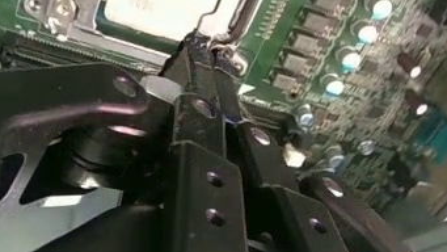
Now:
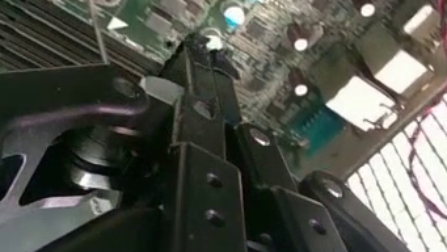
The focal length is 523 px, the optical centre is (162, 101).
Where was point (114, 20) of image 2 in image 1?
[243, 86]
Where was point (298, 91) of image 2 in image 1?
[418, 110]
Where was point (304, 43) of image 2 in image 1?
[418, 70]
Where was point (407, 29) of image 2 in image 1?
out of view
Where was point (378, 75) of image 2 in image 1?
out of view
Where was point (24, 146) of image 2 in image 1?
on the gripper
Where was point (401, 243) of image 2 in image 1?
on the gripper
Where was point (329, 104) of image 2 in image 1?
out of view
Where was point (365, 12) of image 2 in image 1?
out of view
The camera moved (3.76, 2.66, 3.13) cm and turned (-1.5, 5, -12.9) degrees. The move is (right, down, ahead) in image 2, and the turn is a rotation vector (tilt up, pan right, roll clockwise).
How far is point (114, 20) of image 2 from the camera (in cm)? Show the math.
Same point in image 1: (243, 86)
Lens distortion: small
Without the rotation = (243, 86) rotated by (1.5, -5, 12.9) degrees = (200, 86)
Parallax in x = 200 - 114 = 86 px
Pixels from centre = 200 - 162 = 38 px
Depth = (focal length × move right - pixels from centre × move ahead) / parallax = (523 × 3.76 - 38 × 3.13) / 86 = (1966.48 - 118.94) / 86 = 1847.54 / 86 = 21.5 cm
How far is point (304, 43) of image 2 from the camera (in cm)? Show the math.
Same point in image 1: (418, 70)
Lens distortion: small
Without the rotation = (418, 70) rotated by (1.5, -5, 12.9) degrees = (366, 109)
Parallax in y = 109 - 43 = 66 px
Pixels from centre = 109 - 101 = 8 px
Depth = (focal length × move down - pixels from centre × move ahead) / parallax = (523 × 2.66 - 8 × 3.13) / 66 = (1391.18 - 25.04) / 66 = 1366.14 / 66 = 20.7 cm
